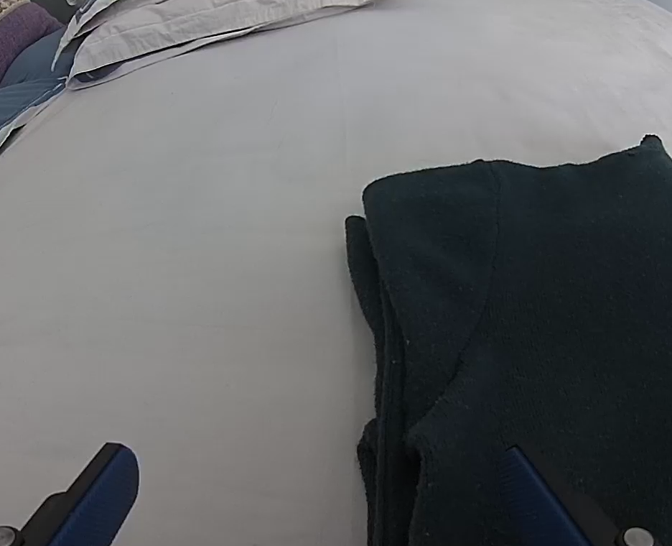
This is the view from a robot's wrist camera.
- the point at (x=249, y=480) vs the point at (x=251, y=68) farther: the point at (x=251, y=68)
- lens-to-point at (x=552, y=90) distance: 40.1 cm
- range the point at (x=109, y=524) to the point at (x=183, y=195): 30.2 cm
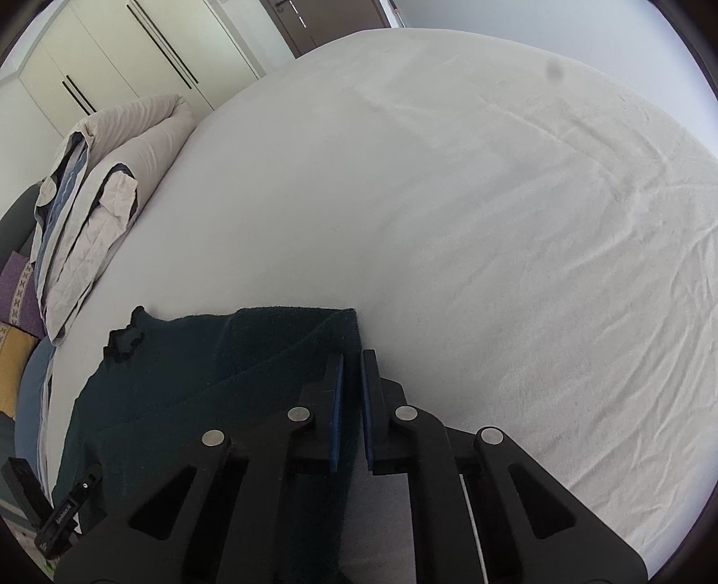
- the point at (x=383, y=533) vs the point at (x=408, y=245) farther: the point at (x=408, y=245)
- lens-to-point at (x=343, y=302) distance: 16.0 cm
- range the point at (x=408, y=245) to the point at (x=166, y=220): 41.0 cm
